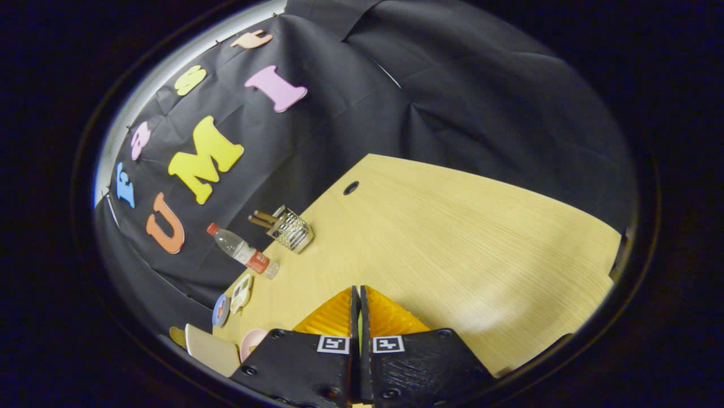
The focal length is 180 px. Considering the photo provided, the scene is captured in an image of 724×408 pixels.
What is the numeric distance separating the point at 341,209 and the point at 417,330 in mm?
402

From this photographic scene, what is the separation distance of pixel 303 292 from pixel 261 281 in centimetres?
26.7

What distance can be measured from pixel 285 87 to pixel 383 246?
82.8 centimetres

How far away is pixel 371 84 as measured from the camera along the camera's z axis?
26.37 inches

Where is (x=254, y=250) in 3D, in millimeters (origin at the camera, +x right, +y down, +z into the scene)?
(-300, 132, 406)

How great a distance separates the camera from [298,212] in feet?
2.571

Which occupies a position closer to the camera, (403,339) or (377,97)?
(403,339)

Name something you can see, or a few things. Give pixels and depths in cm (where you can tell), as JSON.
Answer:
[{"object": "wooden table", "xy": [452, 238], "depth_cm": 20.9}, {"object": "beige flat board", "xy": [212, 348]}, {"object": "blue round plate", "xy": [220, 310]}, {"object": "pink round dish", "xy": [252, 341]}]

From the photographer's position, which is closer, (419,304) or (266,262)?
(419,304)

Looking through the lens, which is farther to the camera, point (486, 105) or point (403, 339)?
point (486, 105)

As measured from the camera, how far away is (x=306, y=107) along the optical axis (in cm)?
64.3

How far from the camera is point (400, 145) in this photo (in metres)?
0.825

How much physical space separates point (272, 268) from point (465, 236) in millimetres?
467

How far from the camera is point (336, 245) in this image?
0.359 m

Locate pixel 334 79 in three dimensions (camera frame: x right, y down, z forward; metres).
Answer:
(-0.149, -0.666, 0.616)

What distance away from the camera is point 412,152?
85.1 cm

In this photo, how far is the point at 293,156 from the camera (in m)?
0.701

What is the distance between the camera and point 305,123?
0.669 meters
